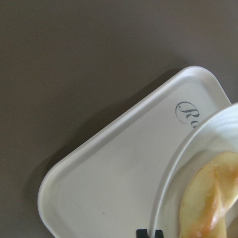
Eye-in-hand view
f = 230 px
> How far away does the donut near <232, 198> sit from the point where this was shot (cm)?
16.1 centimeters
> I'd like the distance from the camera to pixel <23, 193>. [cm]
20.0 centimeters
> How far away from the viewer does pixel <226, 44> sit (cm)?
29.4 centimeters
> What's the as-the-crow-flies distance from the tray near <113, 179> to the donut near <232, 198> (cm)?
10.9 centimeters
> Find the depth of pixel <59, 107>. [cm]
21.6 centimeters
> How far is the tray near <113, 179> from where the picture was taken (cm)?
22.7 centimeters
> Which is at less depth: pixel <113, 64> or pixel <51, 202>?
pixel <51, 202>
